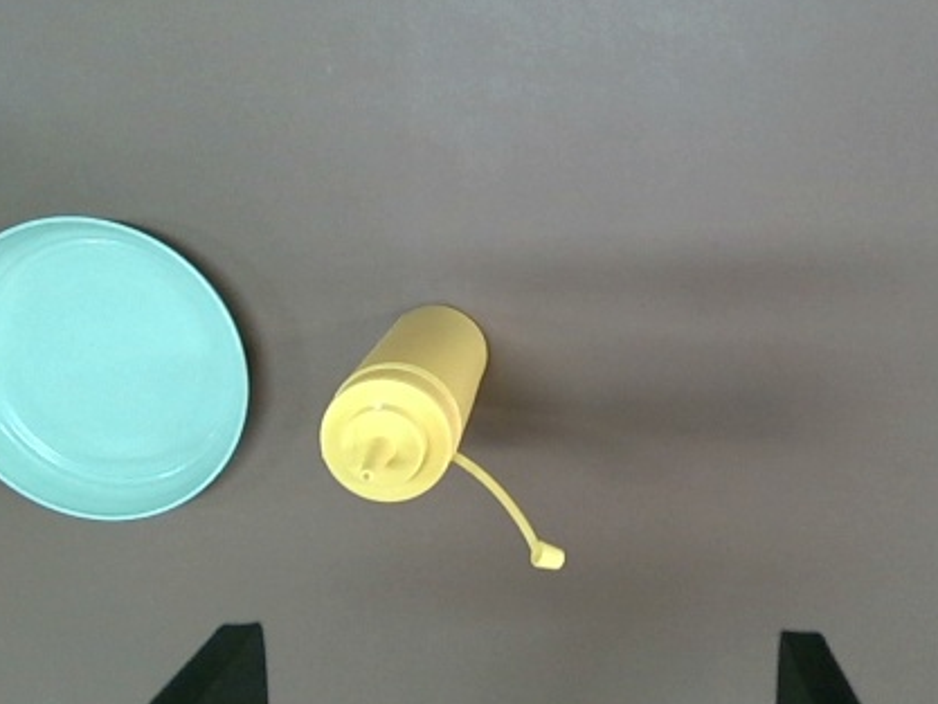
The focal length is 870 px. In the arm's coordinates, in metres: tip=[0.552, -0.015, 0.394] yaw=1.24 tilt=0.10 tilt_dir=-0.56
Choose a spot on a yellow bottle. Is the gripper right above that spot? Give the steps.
Yellow bottle: at (394, 419)
Where the gripper would land: (578, 294)
Offset right in the image ≈ -0.080 m
Offset up in the image ≈ -0.029 m
Image right, in the arm's axes = (cos(yaw), sin(yaw)) = (cos(1.24), sin(1.24)) = (0.325, 0.946)
Image up, in the arm's axes = (-sin(yaw), cos(yaw)) = (-0.946, 0.325)
Move = offset right · image right + offset up · image up = -0.080 · (0.325, 0.946) + (-0.029) · (-0.946, 0.325) = (0.001, -0.085) m
New position = tip + move = (0.552, -0.015) + (0.001, -0.085) = (0.553, -0.100) m
Length of the move = √(0.001² + (-0.085)²) = 0.085 m
Lined up (within 0.02 m)? 0.085 ≥ 0.02, so no
